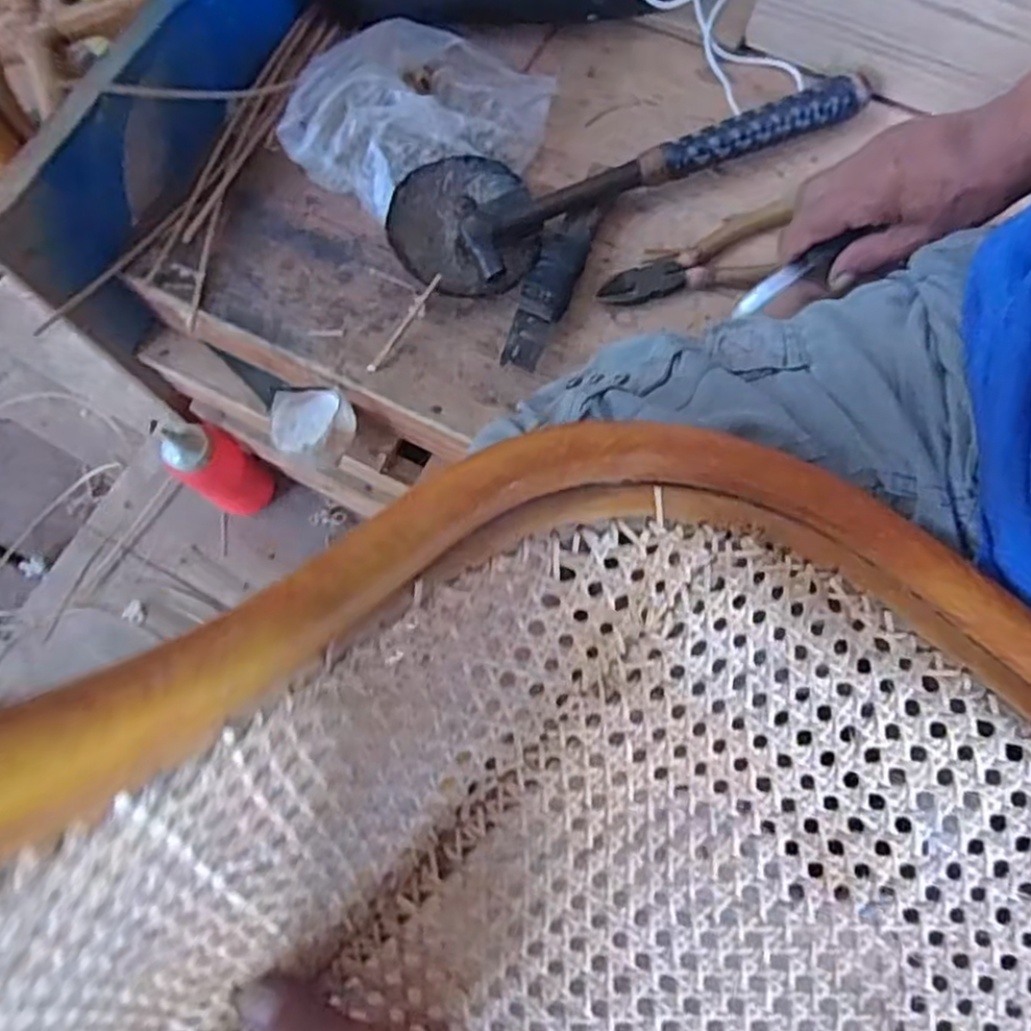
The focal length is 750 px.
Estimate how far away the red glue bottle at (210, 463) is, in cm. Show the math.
Edge pixels: (161, 428), (270, 503)
True size: about 11.6 cm
Apparent size = sqrt((270 - 161)^2 + (503 - 428)^2) = 132 px
Depth = focal length * true size / apparent size = 750 * 11.6 / 132 = 65.9 cm
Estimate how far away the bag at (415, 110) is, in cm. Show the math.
Edge pixels: (300, 75), (522, 173)
True size: about 16.1 cm
Apparent size = sqrt((522 - 300)^2 + (173 - 75)^2) = 243 px
Depth = focal length * true size / apparent size = 750 * 16.1 / 243 = 49.7 cm
